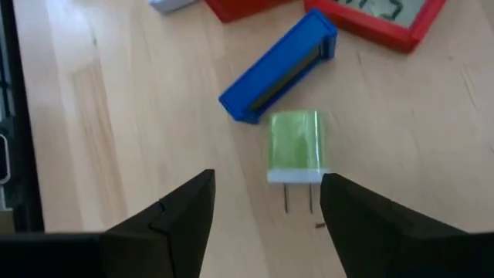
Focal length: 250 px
Which of the image's two halves, left or right, should you print if you want the red clock at (391, 22) out of the print?
A: right
B: left
B: left
Suppose the red block at (234, 11) gets towed away from the red clock at (391, 22). Which side of the red block at (234, 11) is at the back, right or left?
A: right
B: left
A: right
